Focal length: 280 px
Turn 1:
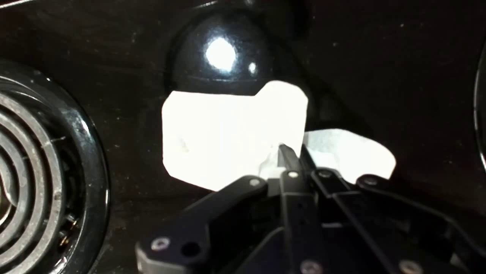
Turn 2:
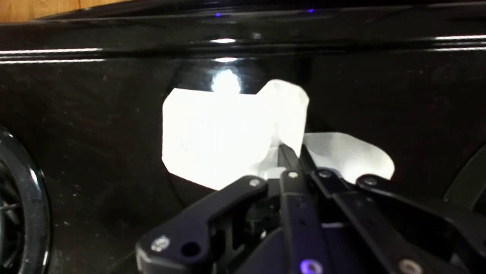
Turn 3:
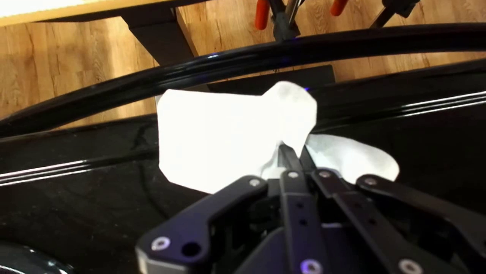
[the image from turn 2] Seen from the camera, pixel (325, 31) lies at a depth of 18 cm.
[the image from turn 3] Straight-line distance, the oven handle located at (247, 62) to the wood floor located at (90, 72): 108 cm.
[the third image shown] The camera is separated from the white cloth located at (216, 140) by 17 cm.
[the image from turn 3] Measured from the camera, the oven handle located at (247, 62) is 26 cm away.
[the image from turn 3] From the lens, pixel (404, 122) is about 18 cm away.
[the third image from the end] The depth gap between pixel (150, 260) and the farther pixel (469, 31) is 9 cm.
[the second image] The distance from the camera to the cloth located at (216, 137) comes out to 17 cm.
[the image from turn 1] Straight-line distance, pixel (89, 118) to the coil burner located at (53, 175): 4 cm.
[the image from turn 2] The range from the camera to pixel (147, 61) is 19 cm.
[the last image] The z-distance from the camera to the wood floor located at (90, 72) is 113 cm.
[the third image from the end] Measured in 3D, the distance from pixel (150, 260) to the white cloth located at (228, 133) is 10 cm.
